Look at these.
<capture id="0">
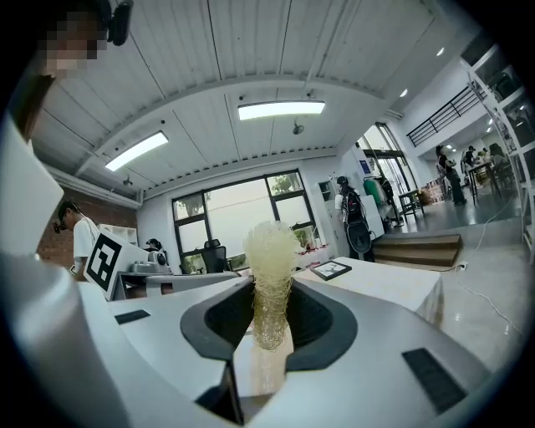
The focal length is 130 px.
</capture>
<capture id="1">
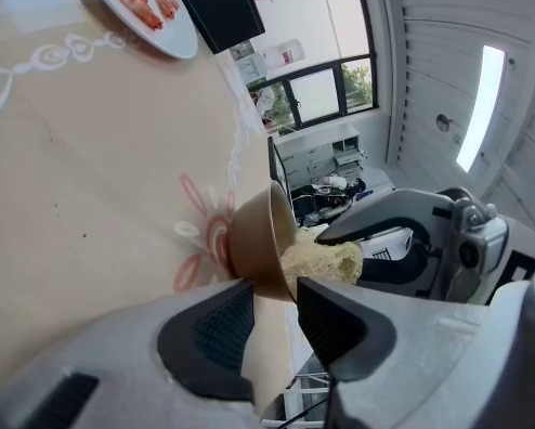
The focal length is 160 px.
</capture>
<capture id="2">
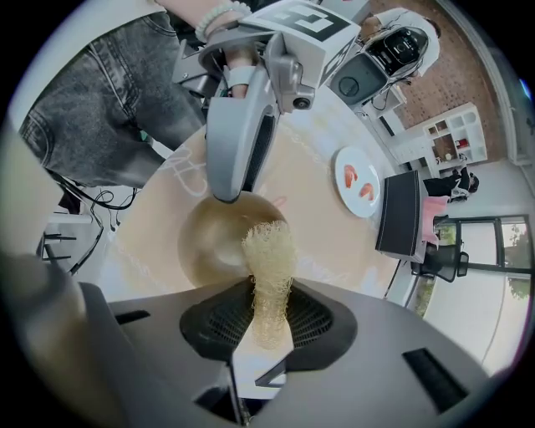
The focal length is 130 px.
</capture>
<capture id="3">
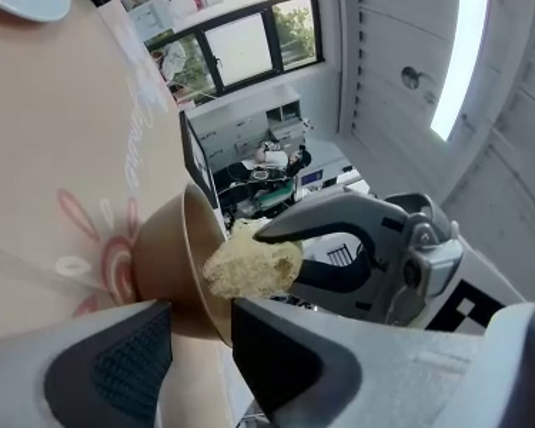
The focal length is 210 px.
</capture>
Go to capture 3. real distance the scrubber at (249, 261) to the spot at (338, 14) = 10.5 ft.
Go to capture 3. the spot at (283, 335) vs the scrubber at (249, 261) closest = The spot at (283, 335).
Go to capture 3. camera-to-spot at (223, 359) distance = 0.8 ft.
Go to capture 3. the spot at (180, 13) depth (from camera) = 4.3 ft.
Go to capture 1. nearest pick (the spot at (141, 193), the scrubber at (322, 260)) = The spot at (141, 193).
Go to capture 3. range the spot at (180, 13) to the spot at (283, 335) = 7.5 ft.
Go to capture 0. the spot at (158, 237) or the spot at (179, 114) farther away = The spot at (158, 237).
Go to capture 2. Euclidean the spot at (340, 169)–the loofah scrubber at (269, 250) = 0.7 ft.
